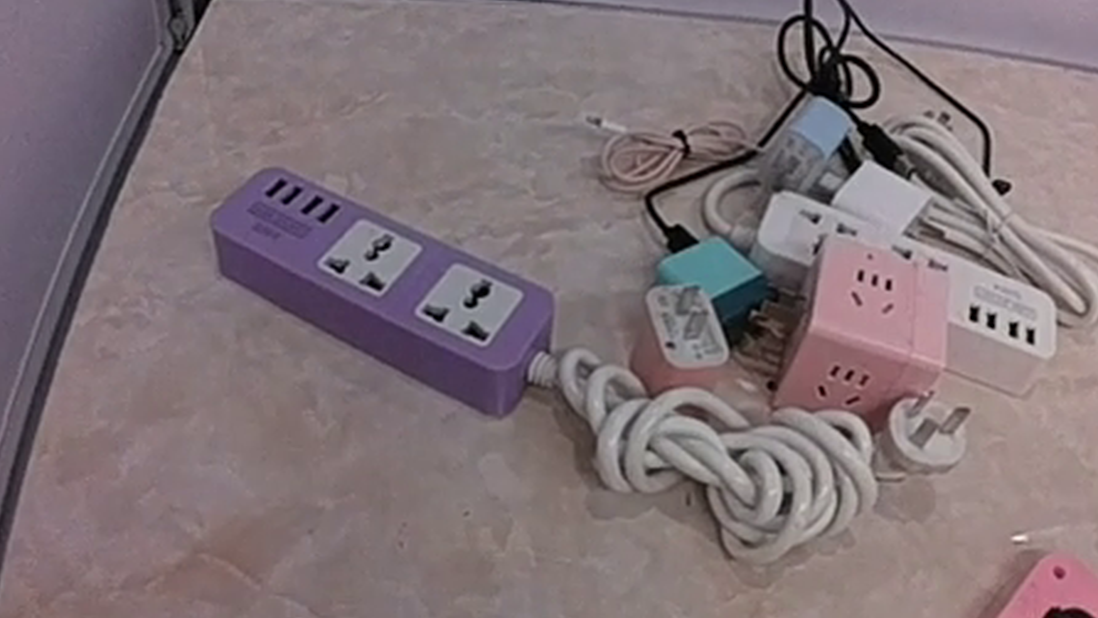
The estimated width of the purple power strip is 2 inches.
